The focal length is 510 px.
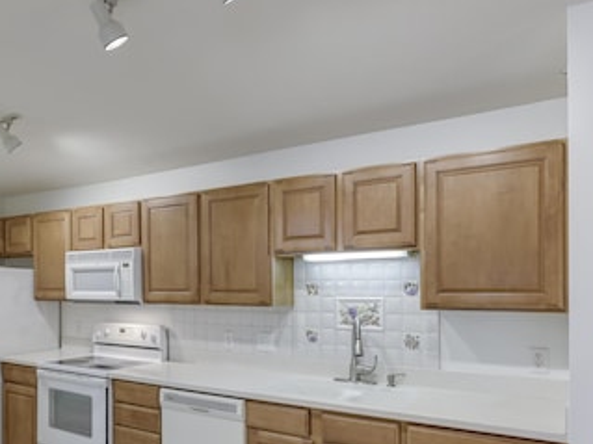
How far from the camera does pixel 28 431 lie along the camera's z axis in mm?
3443

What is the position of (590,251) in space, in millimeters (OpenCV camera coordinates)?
(1015, 124, 2021)

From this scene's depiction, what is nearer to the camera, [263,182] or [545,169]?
[545,169]

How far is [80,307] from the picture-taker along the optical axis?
13.9 ft

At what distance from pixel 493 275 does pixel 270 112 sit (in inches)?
55.9

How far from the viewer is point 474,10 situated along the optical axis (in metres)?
2.16

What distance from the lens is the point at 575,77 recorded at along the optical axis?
2.14m

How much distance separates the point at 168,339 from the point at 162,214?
100 cm

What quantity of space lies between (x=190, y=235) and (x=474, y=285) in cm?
174

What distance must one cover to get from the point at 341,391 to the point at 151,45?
201 cm

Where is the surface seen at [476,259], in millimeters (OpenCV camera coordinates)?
(797, 187, 2505)

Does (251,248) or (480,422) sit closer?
(480,422)

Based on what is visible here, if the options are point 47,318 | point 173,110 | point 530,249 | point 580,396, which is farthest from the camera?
point 47,318

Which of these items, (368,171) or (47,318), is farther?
(47,318)

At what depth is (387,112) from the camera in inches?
116

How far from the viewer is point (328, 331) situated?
316 cm

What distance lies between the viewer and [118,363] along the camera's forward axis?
12.1 ft

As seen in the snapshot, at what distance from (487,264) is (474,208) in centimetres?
26

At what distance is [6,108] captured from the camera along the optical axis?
2973mm

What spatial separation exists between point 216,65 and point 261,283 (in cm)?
125

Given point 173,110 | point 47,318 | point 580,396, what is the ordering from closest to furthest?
point 580,396 → point 173,110 → point 47,318

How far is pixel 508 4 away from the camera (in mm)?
2138

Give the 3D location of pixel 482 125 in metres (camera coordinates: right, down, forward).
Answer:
(0.92, -0.47, 2.94)
